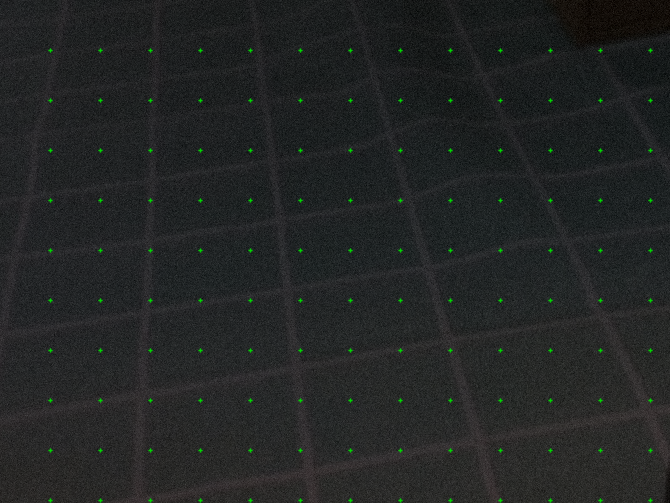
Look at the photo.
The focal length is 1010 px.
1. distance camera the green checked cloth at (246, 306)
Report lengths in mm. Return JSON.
{"answer_mm": 327}
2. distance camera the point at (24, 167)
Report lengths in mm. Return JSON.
{"answer_mm": 404}
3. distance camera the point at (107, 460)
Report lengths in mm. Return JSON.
{"answer_mm": 283}
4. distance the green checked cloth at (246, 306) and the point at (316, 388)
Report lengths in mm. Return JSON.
{"answer_mm": 45}
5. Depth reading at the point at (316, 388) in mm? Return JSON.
{"answer_mm": 297}
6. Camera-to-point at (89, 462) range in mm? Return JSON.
{"answer_mm": 283}
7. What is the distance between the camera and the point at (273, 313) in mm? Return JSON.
{"answer_mm": 324}
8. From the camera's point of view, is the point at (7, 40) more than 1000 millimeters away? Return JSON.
{"answer": false}
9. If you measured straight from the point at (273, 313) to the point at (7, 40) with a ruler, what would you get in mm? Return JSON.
{"answer_mm": 245}
